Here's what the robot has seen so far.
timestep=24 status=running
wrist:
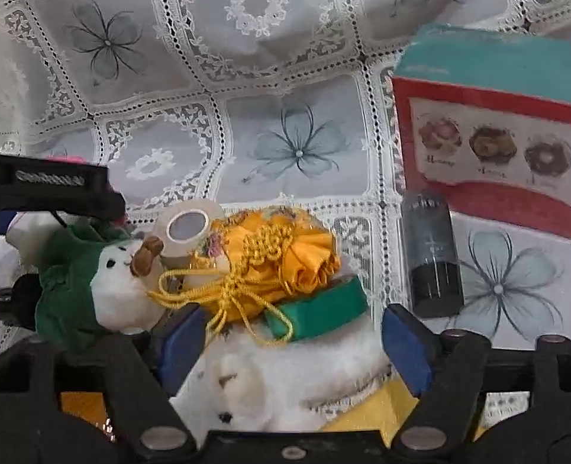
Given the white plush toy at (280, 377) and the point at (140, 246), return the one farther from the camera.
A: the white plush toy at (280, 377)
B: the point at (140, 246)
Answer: B
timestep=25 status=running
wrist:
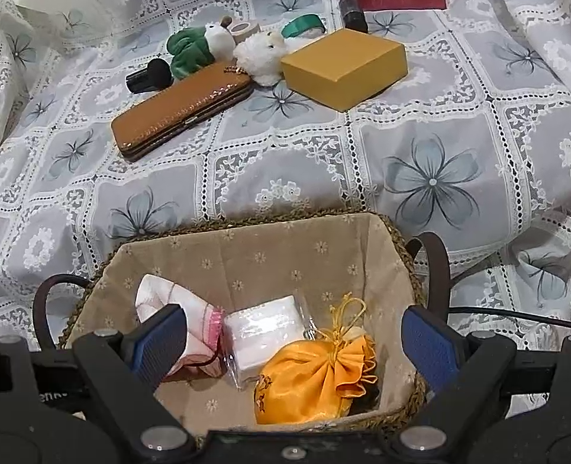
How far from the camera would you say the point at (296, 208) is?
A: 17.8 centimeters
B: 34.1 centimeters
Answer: B
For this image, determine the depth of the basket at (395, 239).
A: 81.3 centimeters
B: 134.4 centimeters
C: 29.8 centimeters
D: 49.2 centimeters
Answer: C
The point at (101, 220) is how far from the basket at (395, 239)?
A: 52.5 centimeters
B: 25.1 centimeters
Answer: B
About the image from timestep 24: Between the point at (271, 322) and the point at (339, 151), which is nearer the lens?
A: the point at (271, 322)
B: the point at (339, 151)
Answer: A
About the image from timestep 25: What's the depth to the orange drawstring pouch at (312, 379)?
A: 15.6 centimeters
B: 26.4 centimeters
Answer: B
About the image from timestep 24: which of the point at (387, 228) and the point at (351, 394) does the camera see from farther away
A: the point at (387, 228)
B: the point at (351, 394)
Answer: A
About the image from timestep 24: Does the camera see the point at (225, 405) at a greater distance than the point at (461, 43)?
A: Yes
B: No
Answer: B
